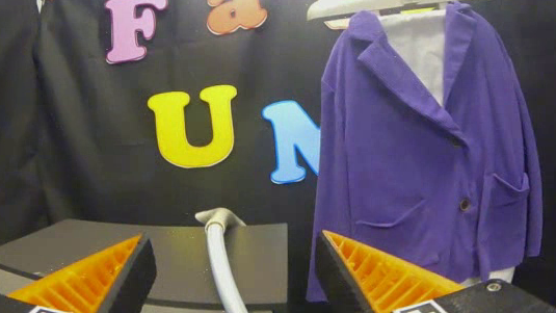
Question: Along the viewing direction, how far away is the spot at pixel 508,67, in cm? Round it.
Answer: Around 48 cm.

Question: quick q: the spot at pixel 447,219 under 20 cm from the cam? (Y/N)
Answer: N

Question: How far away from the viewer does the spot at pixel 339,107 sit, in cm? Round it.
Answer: Around 55 cm.

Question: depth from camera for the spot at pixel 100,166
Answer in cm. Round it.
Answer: Around 107 cm.

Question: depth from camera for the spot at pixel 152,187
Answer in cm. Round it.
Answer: I'd say 110 cm.

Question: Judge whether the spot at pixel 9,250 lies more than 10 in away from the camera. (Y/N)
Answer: Y

